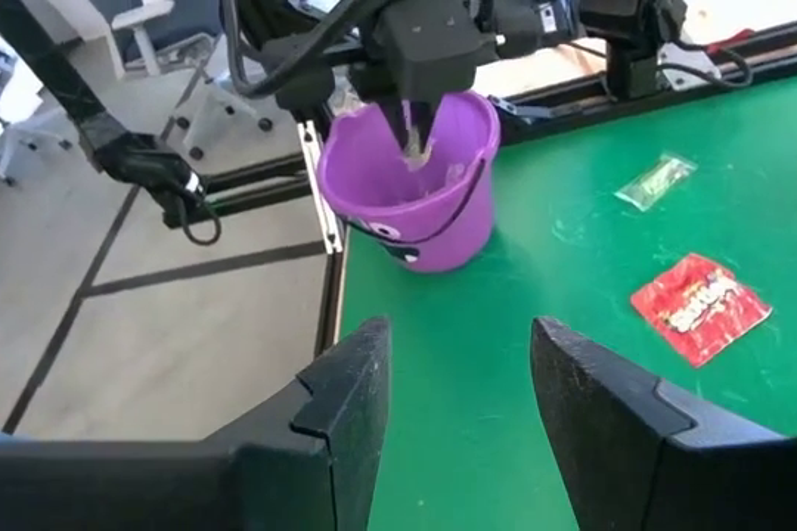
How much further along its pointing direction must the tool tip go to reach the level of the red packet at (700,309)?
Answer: 25.3 cm
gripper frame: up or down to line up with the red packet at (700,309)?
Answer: Down
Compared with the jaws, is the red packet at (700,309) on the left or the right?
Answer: Right
